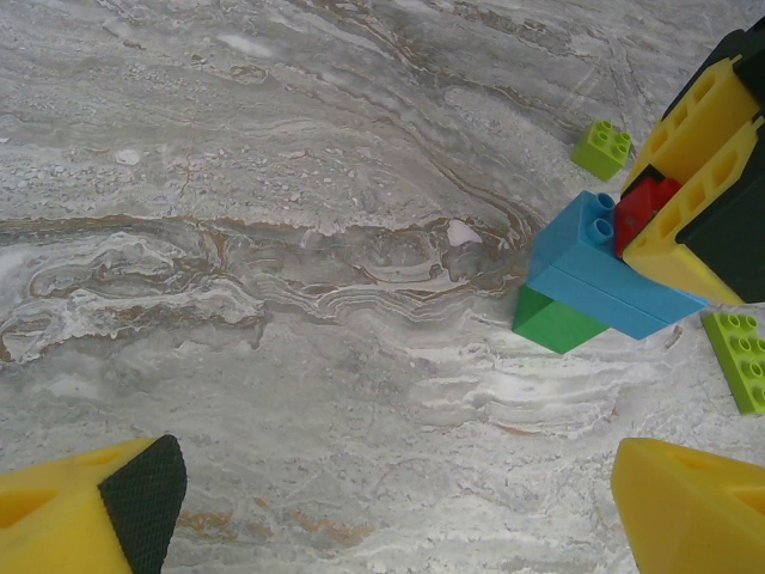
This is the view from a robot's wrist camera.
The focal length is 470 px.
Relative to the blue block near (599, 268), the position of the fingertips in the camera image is lower.
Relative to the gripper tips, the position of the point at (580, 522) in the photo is lower.
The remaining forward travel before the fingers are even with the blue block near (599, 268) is 111 millimetres.
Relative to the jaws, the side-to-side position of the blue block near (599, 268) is 85 millimetres right.
